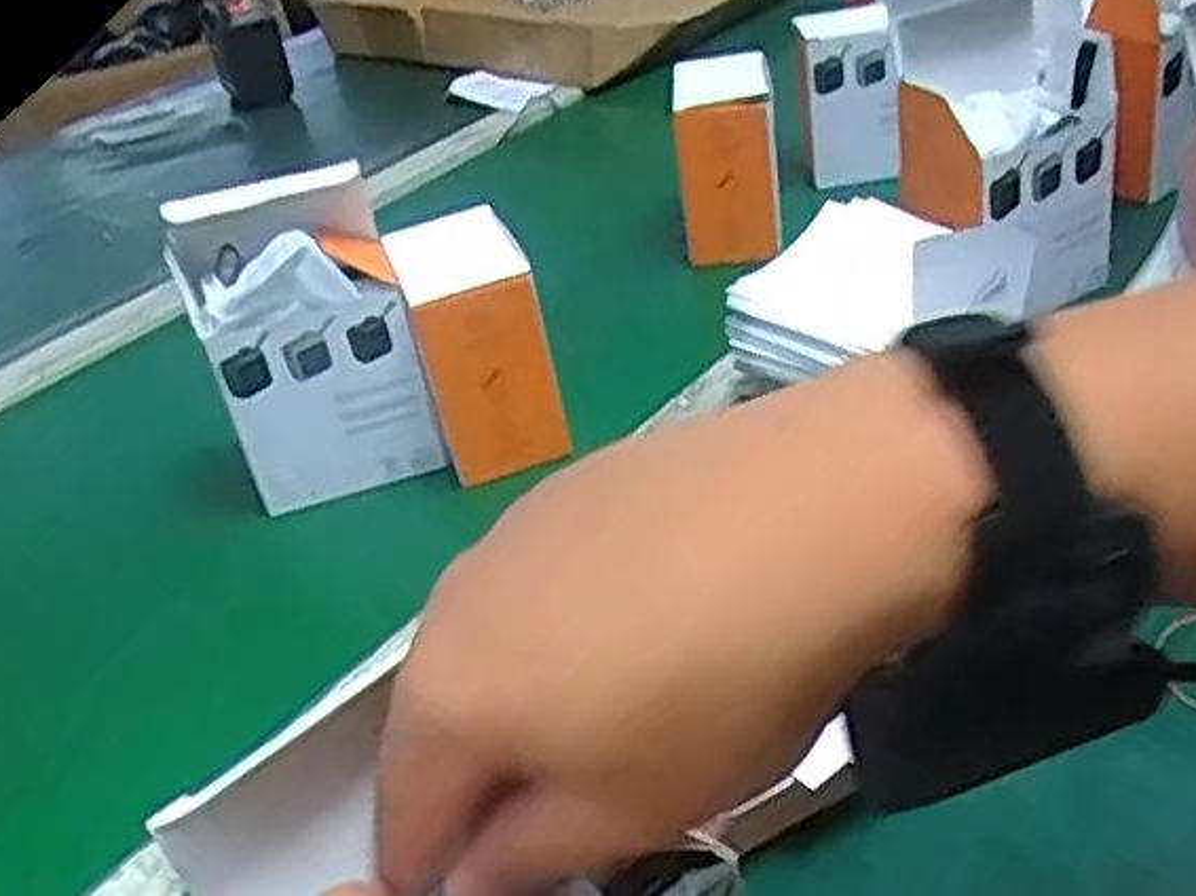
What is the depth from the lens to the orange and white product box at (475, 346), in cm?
68.8
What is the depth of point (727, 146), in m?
0.829
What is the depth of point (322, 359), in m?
0.626
